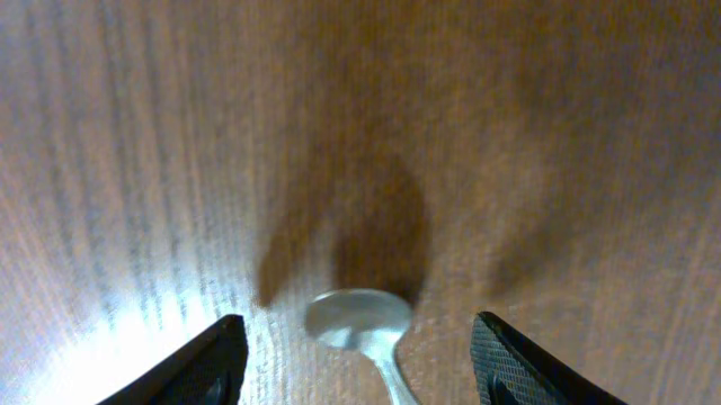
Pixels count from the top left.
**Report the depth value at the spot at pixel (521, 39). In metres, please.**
Approx. 0.080m.

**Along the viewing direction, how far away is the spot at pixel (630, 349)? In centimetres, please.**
Approx. 11.1cm.

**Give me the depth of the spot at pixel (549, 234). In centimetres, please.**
Approx. 9.7cm.

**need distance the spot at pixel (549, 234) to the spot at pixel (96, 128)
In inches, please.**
Approx. 4.6in.

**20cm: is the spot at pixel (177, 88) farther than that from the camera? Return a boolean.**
False

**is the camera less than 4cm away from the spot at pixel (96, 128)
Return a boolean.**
False

